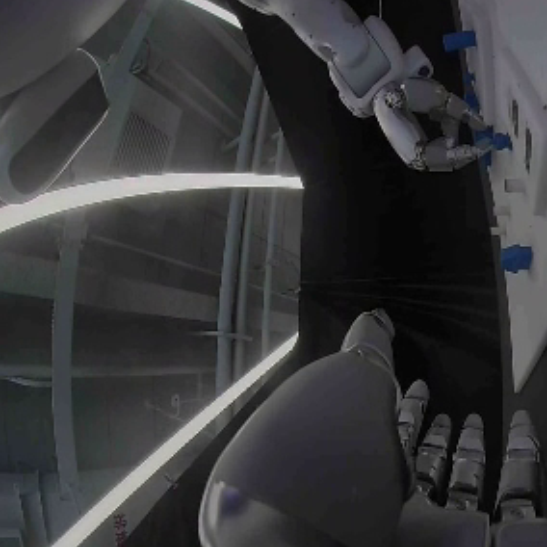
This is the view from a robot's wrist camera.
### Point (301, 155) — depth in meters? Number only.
1.62

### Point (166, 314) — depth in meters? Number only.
2.05

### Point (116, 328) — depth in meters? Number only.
1.81

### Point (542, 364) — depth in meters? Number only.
0.10

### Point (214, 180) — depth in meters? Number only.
1.75

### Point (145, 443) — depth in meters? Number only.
1.98

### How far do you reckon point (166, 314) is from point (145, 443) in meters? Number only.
0.90

